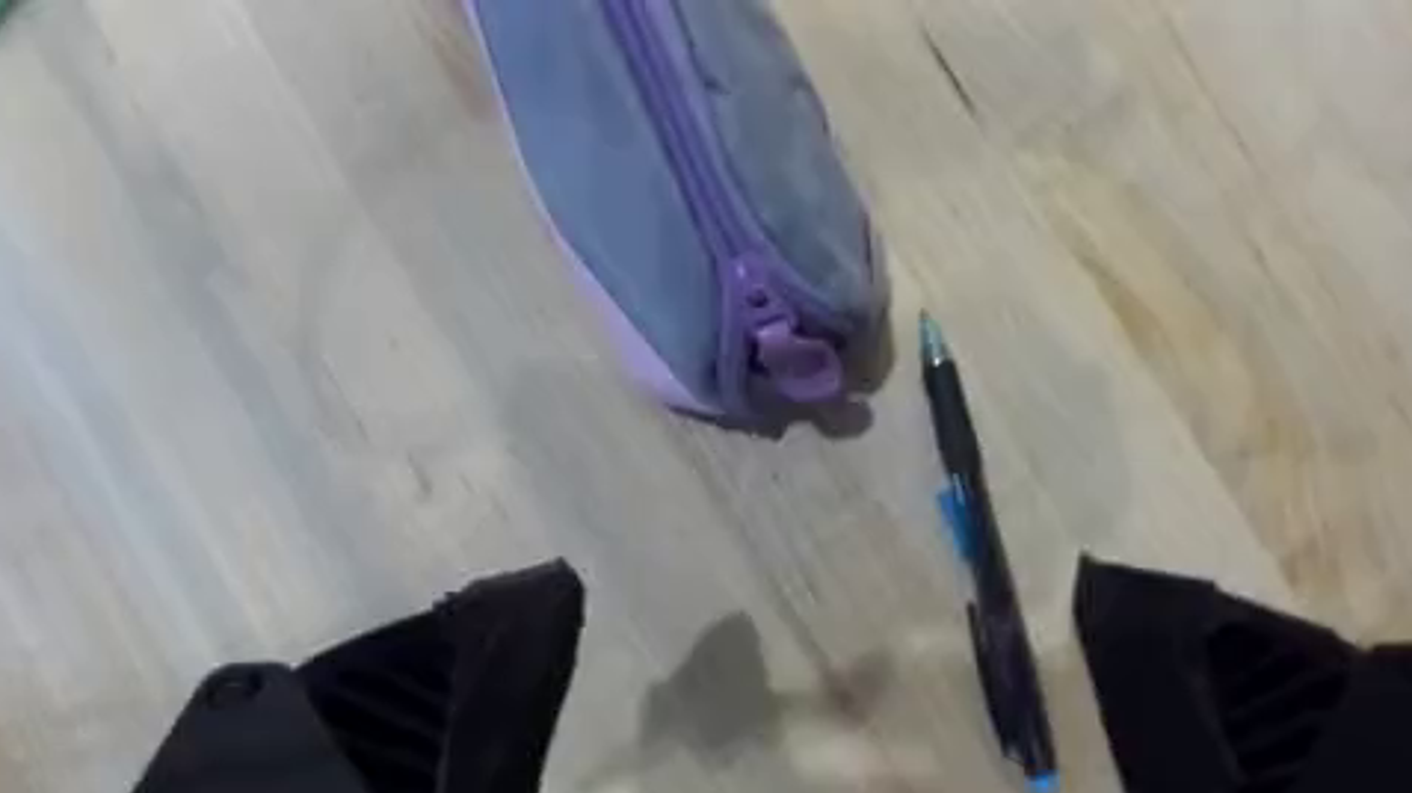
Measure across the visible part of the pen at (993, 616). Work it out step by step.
Physical size ≈ 14.5 cm
Endpoints: (920, 325), (1037, 790)
Size in the image = √((1037 − 920)² + (790 − 325)²) = 479 px
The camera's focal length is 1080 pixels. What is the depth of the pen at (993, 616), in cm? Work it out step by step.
Depth = focal length × physical size ÷ size in the image = 1080 × 14.5 ÷ 479 = 32.7 cm
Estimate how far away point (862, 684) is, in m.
0.333
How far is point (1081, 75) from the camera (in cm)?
34.0
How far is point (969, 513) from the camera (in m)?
0.328
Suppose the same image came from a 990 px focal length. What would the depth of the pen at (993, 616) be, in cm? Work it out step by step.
Depth = focal length × physical size ÷ size in the image = 990 × 14.5 ÷ 479 = 30.0 cm
